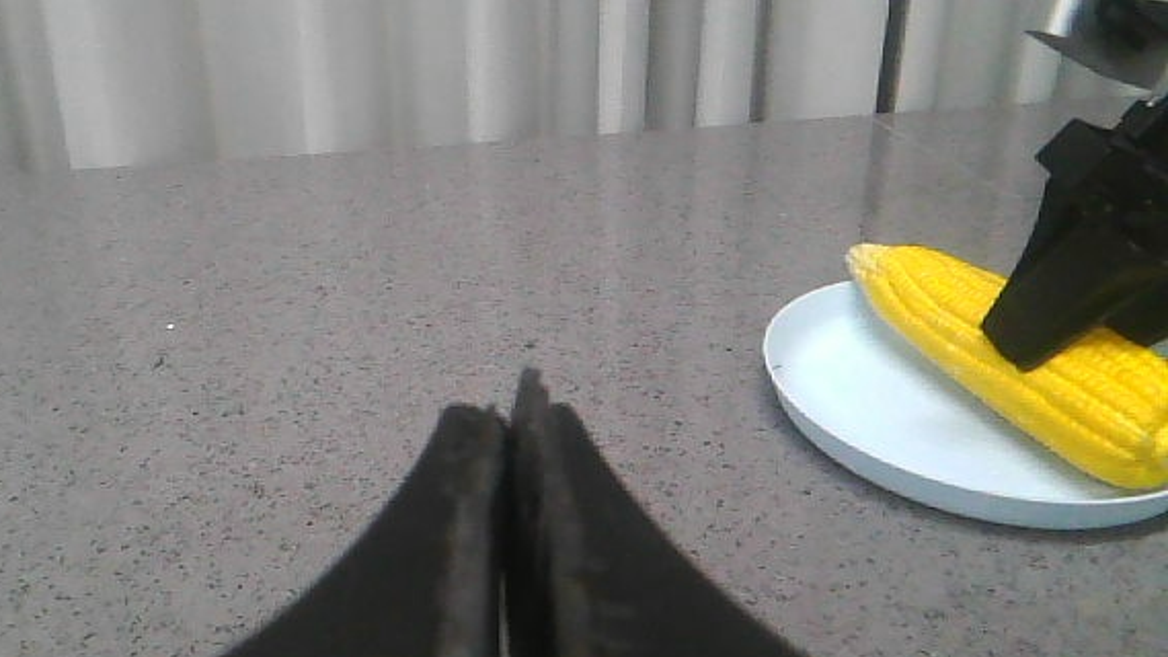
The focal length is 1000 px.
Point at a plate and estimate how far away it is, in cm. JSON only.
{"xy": [869, 401], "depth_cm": 44.1}
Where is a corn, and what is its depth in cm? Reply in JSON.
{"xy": [1093, 405], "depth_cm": 38.0}
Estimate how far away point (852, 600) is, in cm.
33.7
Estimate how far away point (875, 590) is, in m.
0.34
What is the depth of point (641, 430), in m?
0.43
